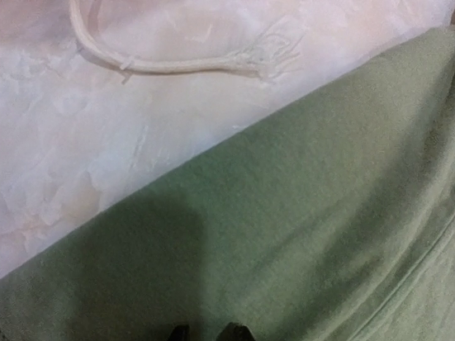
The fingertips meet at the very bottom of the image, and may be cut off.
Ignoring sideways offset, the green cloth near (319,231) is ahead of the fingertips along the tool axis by 0.026 meters.
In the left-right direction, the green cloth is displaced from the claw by 0.043 meters right.
